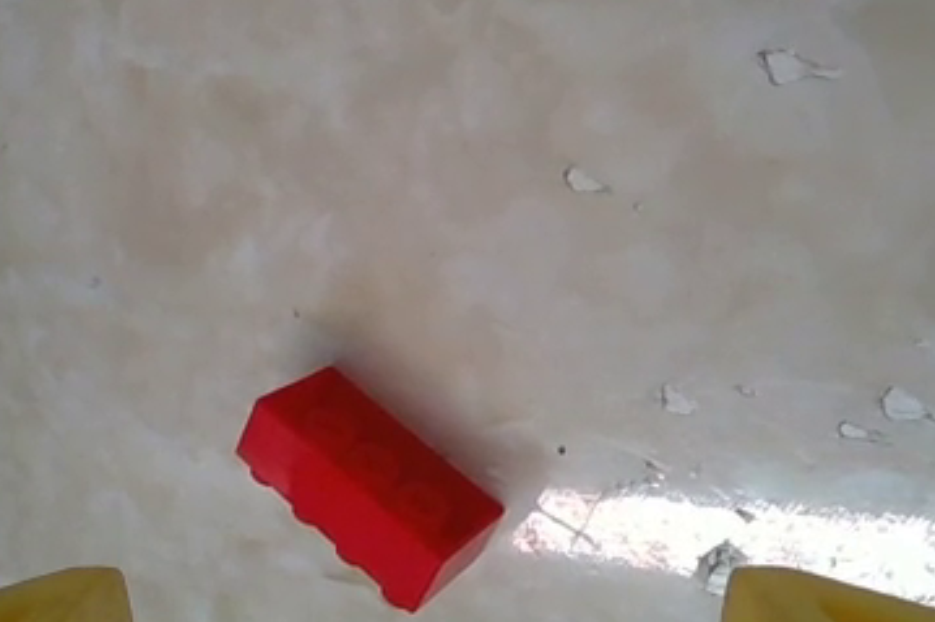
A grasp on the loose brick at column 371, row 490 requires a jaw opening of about 36 millimetres.
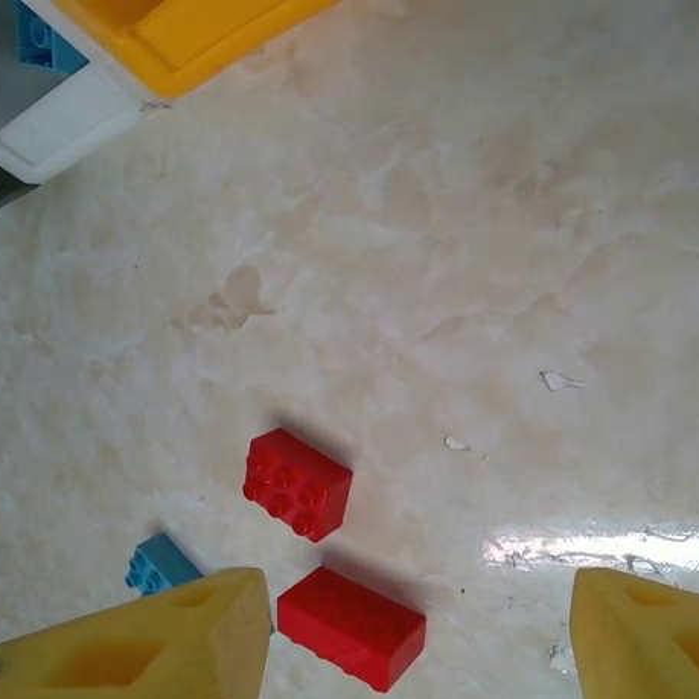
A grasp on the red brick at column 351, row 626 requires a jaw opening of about 35 millimetres.
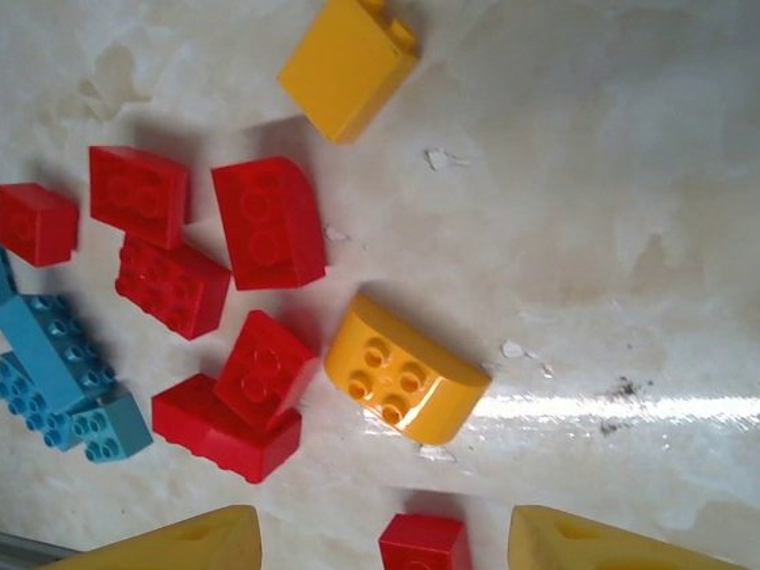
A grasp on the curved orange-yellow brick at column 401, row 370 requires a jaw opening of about 36 millimetres.
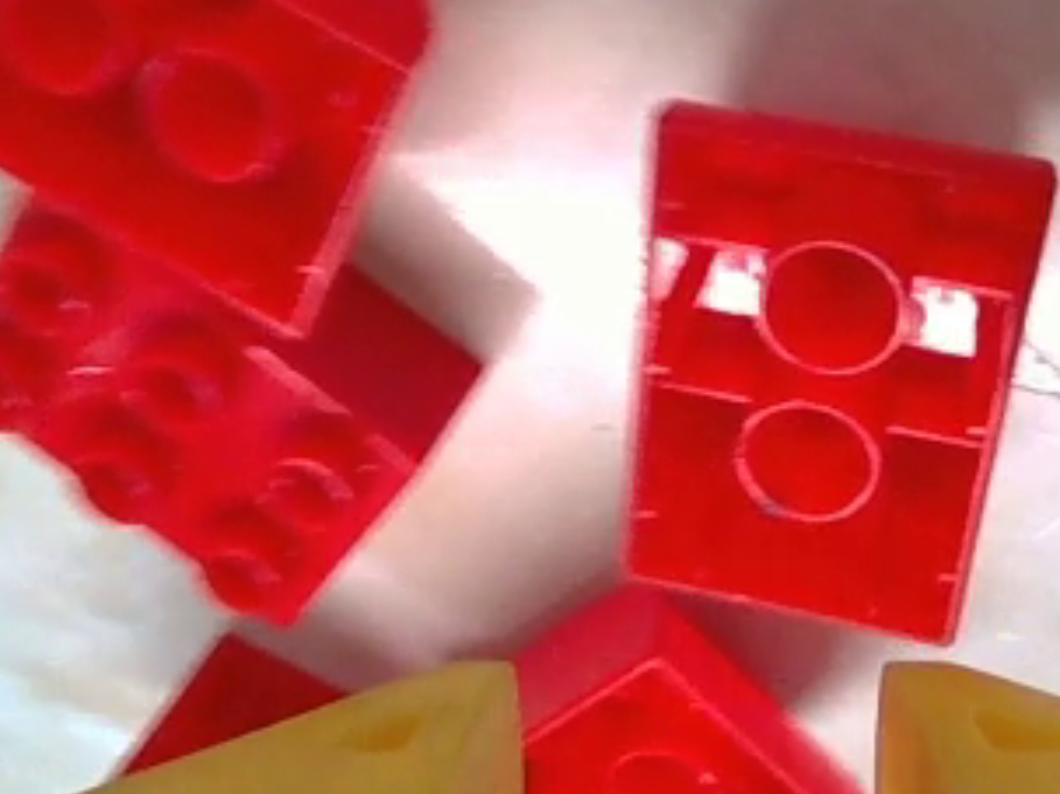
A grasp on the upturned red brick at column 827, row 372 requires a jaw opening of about 31 millimetres.
